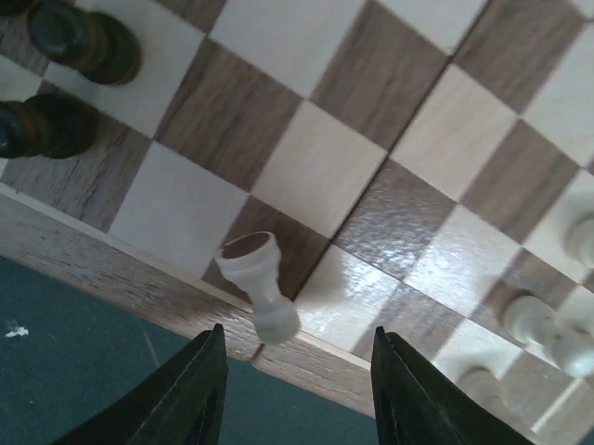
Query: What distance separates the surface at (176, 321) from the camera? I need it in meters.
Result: 0.114 meters.
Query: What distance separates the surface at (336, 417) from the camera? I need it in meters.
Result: 0.164 meters.
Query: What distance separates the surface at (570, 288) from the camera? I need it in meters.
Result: 0.128 meters.
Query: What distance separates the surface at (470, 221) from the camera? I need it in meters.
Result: 0.116 meters.
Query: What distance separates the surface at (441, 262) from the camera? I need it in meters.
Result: 0.119 meters.
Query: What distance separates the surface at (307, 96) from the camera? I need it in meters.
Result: 0.099 meters.
